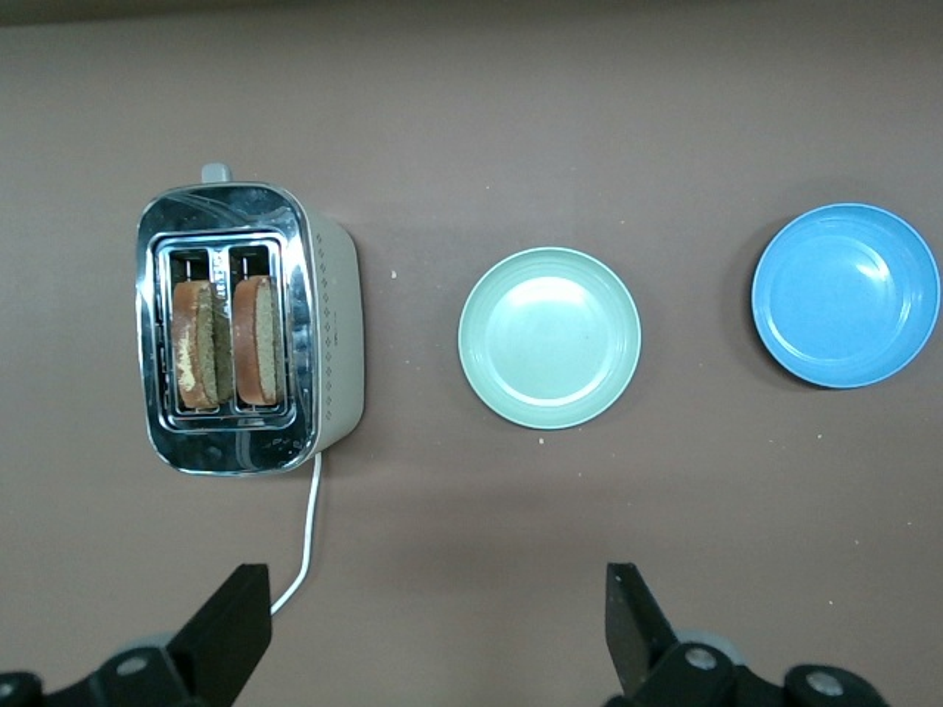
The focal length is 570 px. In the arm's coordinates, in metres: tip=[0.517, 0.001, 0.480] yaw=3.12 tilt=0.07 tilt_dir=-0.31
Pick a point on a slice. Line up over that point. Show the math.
Slice: at (257, 332)
Where the gripper would land: (495, 386)
Error right in the image ≈ -0.176 m
Error up in the image ≈ 0.067 m
Image right, in the arm's axes = (cos(yaw), sin(yaw)) = (cos(3.12), sin(3.12)) = (-1.000, 0.022)
Image up, in the arm's axes = (-sin(yaw), cos(yaw)) = (-0.022, -1.000)
Move = error right × image right + error up × image up = -0.176 × (-1.000, 0.022) + 0.067 × (-0.022, -1.000) = (0.175, -0.071) m
Goal = tip + move = (0.517, 0.001) + (0.175, -0.071) = (0.692, -0.070) m
Distance to move = √(0.175² + (-0.071)²) = 0.189 m
Lined up already (within 0.02 m)? 0.189 ≥ 0.02, so no
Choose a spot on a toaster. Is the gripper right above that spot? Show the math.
Toaster: at (221, 231)
Where the gripper would land: (495, 386)
Error right in the image ≈ -0.219 m
Error up in the image ≈ 0.150 m
Image right, in the arm's axes = (cos(yaw), sin(yaw)) = (cos(3.12), sin(3.12)) = (-1.000, 0.022)
Image up, in the arm's axes = (-sin(yaw), cos(yaw)) = (-0.022, -1.000)
Move = error right × image right + error up × image up = -0.219 × (-1.000, 0.022) + 0.150 × (-0.022, -1.000) = (0.216, -0.155) m
Goal = tip + move = (0.517, 0.001) + (0.216, -0.155) = (0.733, -0.154) m
Distance to move = √(0.216² + (-0.155)²) = 0.266 m
Lined up (within 0.02 m)? 0.266 ≥ 0.02, so no
